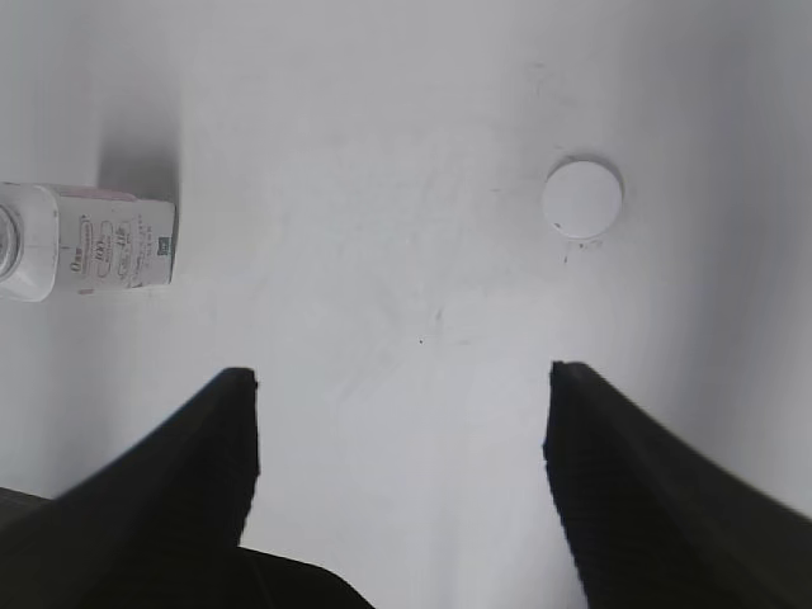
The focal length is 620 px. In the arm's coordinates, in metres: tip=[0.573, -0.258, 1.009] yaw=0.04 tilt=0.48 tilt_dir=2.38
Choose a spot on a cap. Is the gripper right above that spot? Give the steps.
Cap: pixel (582, 197)
Where the gripper would land: (536, 293)
Error right in the image ≈ 0.023 m
Error up in the image ≈ 0.050 m
Image right, in the arm's axes = (cos(yaw), sin(yaw)) = (cos(0.04), sin(0.04)) = (0.999, 0.040)
Image up, in the arm's axes = (-sin(yaw), cos(yaw)) = (-0.040, 0.999)
Move = error right × image right + error up × image up = 0.023 × (0.999, 0.040) + 0.050 × (-0.040, 0.999) = (0.021, 0.051) m
Target = tip + move = (0.573, -0.258) + (0.021, 0.051) = (0.594, -0.207) m
Distance to move = √(0.021² + 0.051²) = 0.055 m
Lined up (within 0.02 m)? 0.055 ≥ 0.02, so no
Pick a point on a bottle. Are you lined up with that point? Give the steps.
Bottle: pixel (83, 239)
Where the gripper would land: (536, 293)
Error right in the image ≈ -0.221 m
Error up in the image ≈ 0.030 m
Image right, in the arm's axes = (cos(yaw), sin(yaw)) = (cos(0.04), sin(0.04)) = (0.999, 0.040)
Image up, in the arm's axes = (-sin(yaw), cos(yaw)) = (-0.040, 0.999)
Move = error right × image right + error up × image up = -0.221 × (0.999, 0.040) + 0.030 × (-0.040, 0.999) = (-0.222, 0.021) m
Target = tip + move = (0.573, -0.258) + (-0.222, 0.021) = (0.351, -0.237) m
Distance to move = √((-0.222)² + 0.021²) = 0.223 m
Lined up (within 0.02 m)? 0.223 ≥ 0.02, so no
